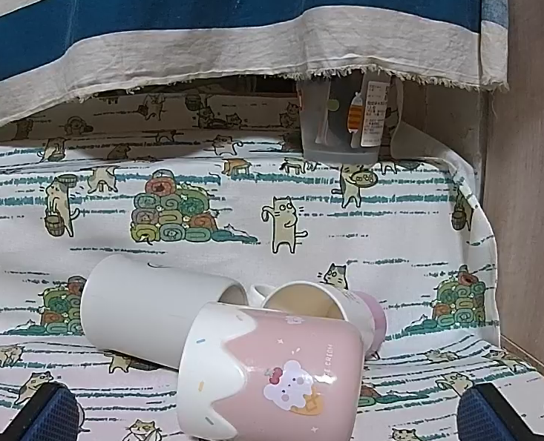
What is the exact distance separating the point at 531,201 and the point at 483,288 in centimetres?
11.0

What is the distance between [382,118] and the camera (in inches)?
16.15

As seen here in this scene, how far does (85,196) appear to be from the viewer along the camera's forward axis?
369 millimetres

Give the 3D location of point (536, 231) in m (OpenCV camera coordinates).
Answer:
(0.234, 0.006, 0.356)

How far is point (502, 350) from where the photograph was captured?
0.381m

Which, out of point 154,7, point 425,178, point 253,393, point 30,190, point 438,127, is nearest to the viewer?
point 253,393

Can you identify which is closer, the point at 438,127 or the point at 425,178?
the point at 425,178

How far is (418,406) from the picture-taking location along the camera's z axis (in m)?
0.297

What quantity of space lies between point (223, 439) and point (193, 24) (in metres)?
0.316

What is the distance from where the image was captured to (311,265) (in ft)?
1.385

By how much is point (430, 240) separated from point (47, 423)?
0.418 meters

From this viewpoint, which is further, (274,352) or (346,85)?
(346,85)

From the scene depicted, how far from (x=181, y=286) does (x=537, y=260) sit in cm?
30.2

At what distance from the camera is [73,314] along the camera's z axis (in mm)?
396

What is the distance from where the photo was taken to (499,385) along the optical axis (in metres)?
0.315

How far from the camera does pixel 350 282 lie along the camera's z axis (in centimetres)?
43.2

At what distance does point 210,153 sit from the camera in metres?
0.447

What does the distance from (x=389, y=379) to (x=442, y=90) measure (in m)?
0.314

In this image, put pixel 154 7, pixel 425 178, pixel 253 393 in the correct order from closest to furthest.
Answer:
pixel 253 393
pixel 154 7
pixel 425 178

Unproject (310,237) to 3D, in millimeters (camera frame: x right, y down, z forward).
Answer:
(35, 16, 418)

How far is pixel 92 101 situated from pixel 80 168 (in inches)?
6.47

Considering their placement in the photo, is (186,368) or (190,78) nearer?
(186,368)

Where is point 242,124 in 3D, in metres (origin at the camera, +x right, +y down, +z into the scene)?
(-0.035, -0.115, 0.538)
